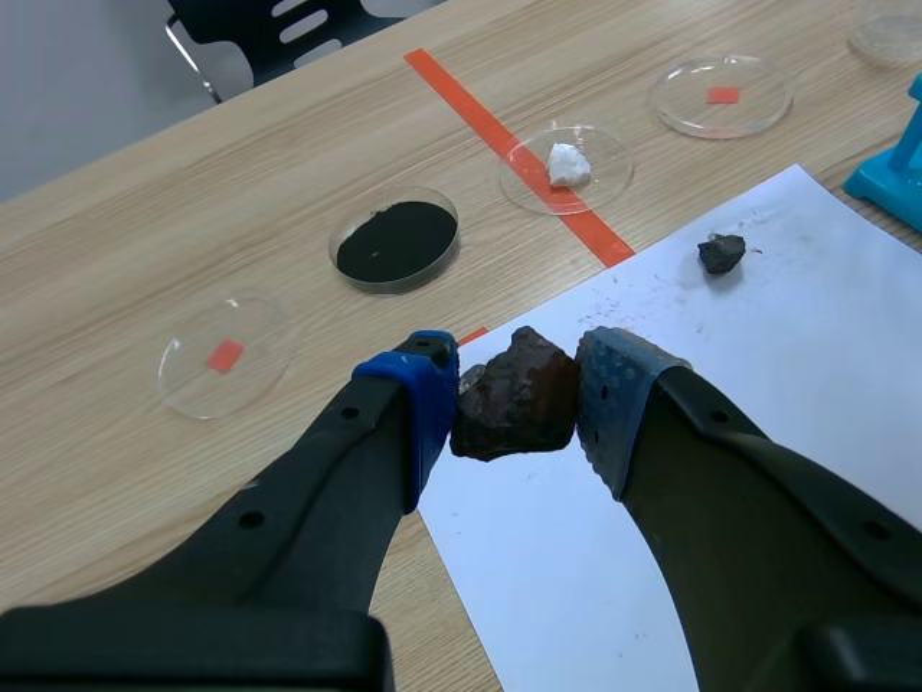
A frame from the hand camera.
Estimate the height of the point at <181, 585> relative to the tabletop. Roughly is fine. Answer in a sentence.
Its height is 20 cm.
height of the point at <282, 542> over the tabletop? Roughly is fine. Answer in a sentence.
It's 20 cm up.
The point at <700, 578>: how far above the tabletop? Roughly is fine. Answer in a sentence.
Its height is 15 cm.
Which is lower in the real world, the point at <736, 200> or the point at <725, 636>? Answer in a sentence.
It's the point at <736, 200>.
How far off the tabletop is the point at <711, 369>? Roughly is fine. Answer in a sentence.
Its height is 0 cm.
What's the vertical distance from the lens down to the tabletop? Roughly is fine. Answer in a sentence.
The camera is at 26 cm.
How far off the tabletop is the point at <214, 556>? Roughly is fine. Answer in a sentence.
Its height is 20 cm.
